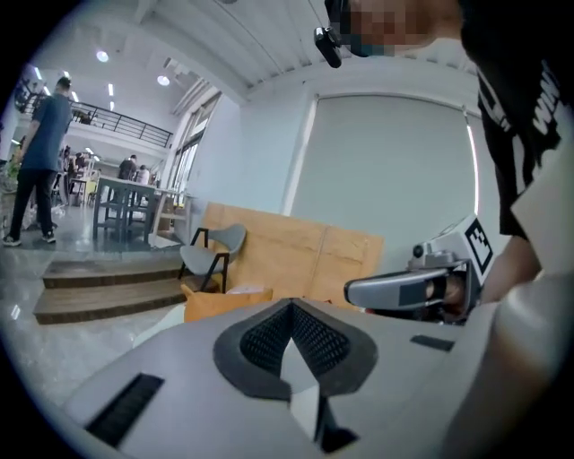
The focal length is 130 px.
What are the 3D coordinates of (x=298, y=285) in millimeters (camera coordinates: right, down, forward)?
(80, 455, 1061)

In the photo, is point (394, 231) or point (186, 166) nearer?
point (394, 231)

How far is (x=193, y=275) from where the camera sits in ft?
4.619

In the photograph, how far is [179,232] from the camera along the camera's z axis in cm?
200.6

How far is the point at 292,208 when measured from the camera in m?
1.350

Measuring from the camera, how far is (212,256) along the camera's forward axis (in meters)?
1.209

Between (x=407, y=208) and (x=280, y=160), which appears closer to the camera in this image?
(x=407, y=208)

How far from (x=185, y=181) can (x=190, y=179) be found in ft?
4.438

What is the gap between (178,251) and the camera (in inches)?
61.05

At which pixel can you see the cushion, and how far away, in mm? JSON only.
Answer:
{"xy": [224, 303], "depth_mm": 445}

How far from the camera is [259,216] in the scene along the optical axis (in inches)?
50.17

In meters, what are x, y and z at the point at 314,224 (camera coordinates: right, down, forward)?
(0.202, -0.043, 1.045)

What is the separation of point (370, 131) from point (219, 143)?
2154 millimetres

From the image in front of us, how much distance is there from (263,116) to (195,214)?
161.8cm

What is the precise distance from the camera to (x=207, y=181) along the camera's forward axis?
190.9 cm

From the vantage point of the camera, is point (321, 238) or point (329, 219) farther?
point (329, 219)

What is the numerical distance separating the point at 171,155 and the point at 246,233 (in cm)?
561.9

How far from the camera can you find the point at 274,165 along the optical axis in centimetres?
130.0
